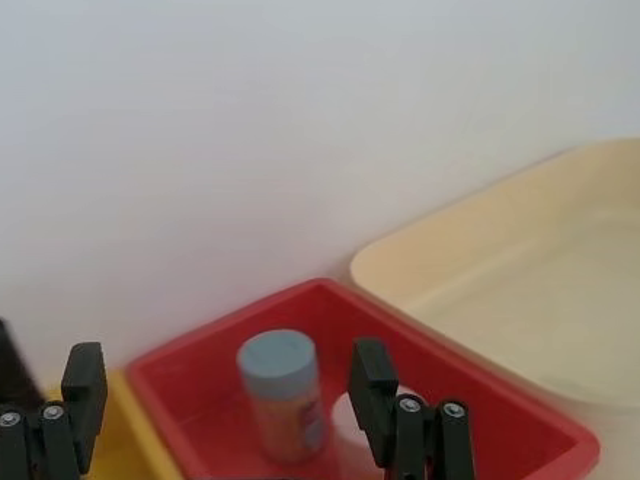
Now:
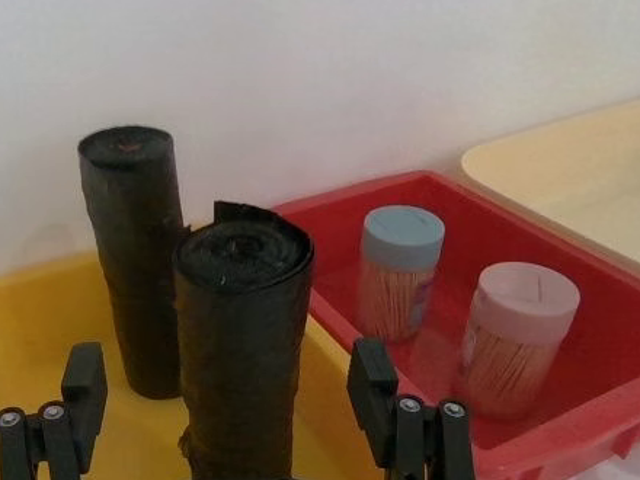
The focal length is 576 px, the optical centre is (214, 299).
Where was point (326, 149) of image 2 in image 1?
[218, 276]
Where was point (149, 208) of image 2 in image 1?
out of view
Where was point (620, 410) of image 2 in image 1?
out of view
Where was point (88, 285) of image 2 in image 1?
out of view
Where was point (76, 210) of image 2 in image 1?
out of view
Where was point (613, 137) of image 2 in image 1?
[526, 204]
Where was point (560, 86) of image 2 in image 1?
[454, 169]
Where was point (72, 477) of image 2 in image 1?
on the gripper
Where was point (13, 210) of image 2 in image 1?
out of view
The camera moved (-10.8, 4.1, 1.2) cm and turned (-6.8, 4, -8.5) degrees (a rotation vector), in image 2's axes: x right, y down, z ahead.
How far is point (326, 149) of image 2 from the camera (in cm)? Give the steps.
Same point in image 1: (218, 276)
Lens distortion: small
Without the rotation = (218, 276) rotated by (6.8, -4, 8.5) degrees = (186, 205)
Disparity in x = 186 - 326 = -140 px
Pixels from centre = 186 - 214 = -28 px
Depth = (focal length * move right - pixels from centre * move ahead) / disparity = (576 * (-10.8) - (-28) * 1.2) / (-140) = (-6220.8 - (-33.6)) / (-140) = -6187.2 / (-140) = 44.2 cm
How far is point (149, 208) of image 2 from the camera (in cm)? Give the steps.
Same point in image 1: out of view, so can't triangulate
Depth by eye ≈ 27.1 cm
